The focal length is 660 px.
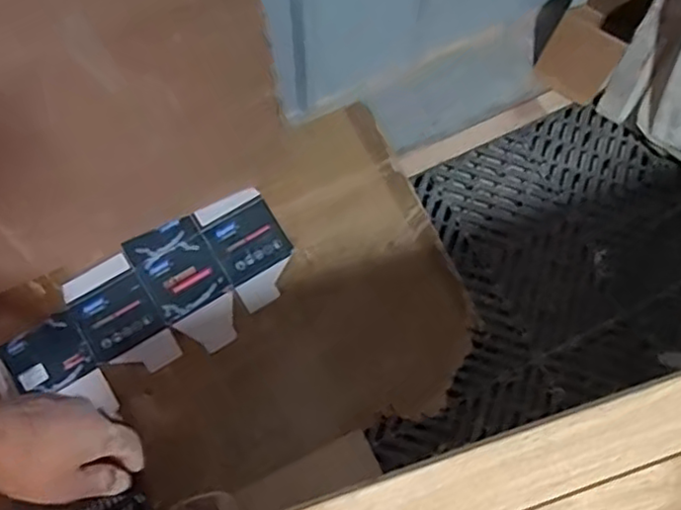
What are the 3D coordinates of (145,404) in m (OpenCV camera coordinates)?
(-0.313, 0.241, 1.067)

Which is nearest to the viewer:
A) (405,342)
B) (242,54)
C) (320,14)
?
(242,54)

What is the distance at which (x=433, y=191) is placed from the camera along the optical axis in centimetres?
122.2

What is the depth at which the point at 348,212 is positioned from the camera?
1.185 m

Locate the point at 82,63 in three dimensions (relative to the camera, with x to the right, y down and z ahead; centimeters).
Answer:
(-29.8, -22.1, 77.5)

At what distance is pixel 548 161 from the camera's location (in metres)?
1.249

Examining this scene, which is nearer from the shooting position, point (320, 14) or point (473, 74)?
point (320, 14)

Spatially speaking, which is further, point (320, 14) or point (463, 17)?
point (463, 17)

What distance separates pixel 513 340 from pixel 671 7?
2.390ft

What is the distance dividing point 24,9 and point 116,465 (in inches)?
18.65

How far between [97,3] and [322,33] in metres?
0.436

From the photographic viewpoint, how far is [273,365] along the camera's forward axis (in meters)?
1.103

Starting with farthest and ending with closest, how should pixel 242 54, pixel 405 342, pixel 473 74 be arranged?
pixel 473 74 > pixel 405 342 > pixel 242 54

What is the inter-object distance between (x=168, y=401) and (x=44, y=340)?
0.230 metres

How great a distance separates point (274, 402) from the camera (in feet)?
3.581

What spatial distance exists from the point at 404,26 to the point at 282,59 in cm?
21.9

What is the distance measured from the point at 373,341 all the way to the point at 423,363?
94 mm

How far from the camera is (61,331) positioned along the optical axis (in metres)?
1.103

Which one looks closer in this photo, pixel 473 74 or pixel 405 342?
pixel 405 342

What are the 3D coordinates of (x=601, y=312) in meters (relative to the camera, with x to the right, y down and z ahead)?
(0.455, 0.101, 1.152)

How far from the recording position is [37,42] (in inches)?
28.36

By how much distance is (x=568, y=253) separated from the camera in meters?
1.191

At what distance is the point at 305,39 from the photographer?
1.068 m
